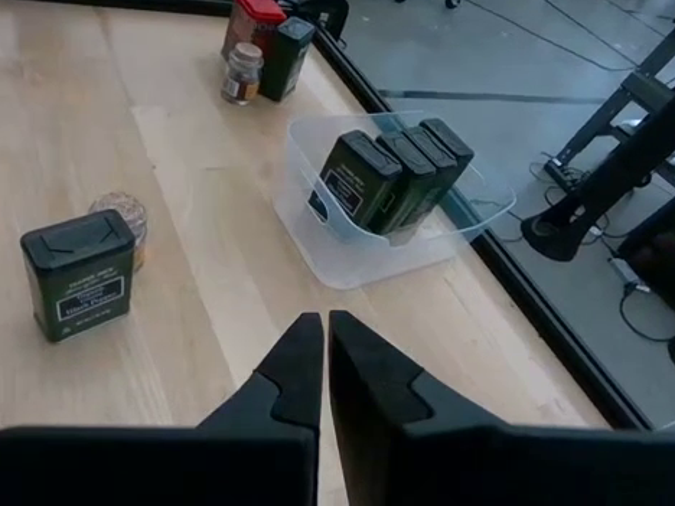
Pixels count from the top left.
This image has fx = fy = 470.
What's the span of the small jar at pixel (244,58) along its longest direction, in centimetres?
About 6.5 cm.
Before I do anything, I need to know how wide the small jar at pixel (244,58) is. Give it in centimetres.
Roughly 3.8 cm.
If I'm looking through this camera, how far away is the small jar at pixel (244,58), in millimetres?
I'd say 508 mm.
